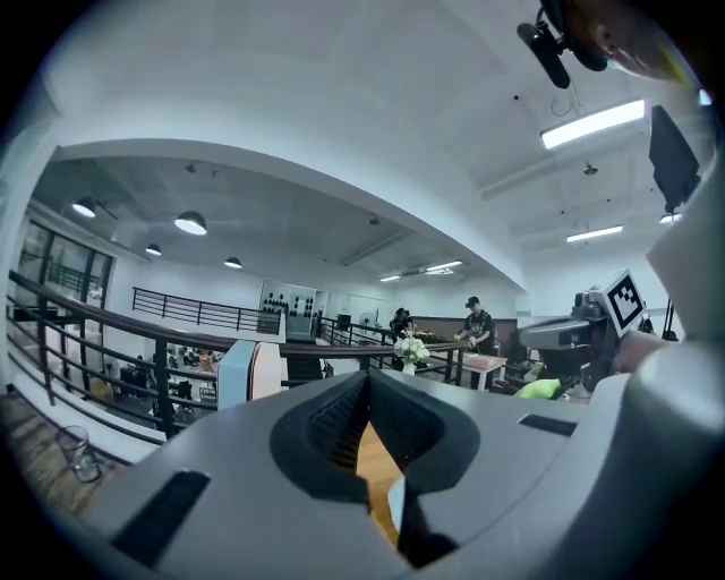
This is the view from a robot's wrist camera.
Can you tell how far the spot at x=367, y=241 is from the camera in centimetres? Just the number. 471
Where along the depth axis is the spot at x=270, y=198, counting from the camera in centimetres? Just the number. 304
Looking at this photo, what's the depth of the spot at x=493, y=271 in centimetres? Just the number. 249
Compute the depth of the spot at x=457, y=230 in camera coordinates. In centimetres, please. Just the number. 180
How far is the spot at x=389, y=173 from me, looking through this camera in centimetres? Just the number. 136
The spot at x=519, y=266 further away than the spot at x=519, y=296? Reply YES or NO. NO
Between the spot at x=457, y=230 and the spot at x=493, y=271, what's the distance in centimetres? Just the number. 136
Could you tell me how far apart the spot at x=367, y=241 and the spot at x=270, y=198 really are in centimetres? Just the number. 269
